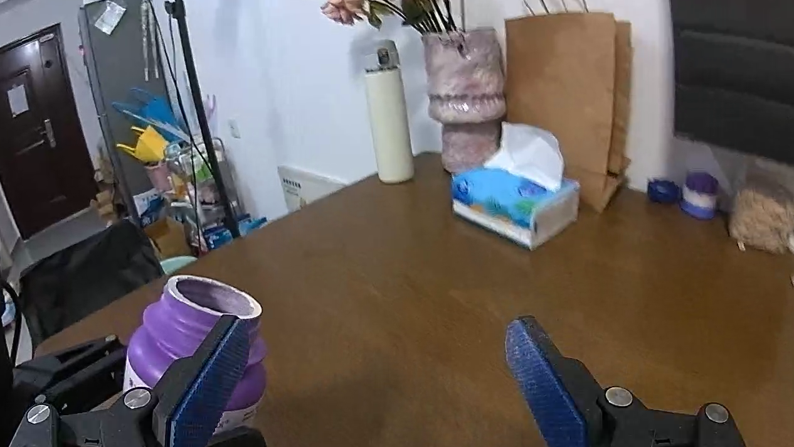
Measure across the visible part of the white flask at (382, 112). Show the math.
Actual span ~ 6.3 cm
Endpoints: (368, 114), (407, 109)
Span in the image = sqrt((407 - 368)**2 + (114 - 109)**2) = 39 px
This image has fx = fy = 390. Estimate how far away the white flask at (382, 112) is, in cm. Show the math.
Distance from the camera = focal length * actual span / span in the image = 390 * 6.3 / 39 = 63.0 cm
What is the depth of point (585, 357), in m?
0.256
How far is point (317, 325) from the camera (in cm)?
34.8
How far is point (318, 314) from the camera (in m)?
0.362
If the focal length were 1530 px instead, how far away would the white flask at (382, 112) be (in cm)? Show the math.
Distance from the camera = focal length * actual span / span in the image = 1530 * 6.3 / 39 = 247.2 cm
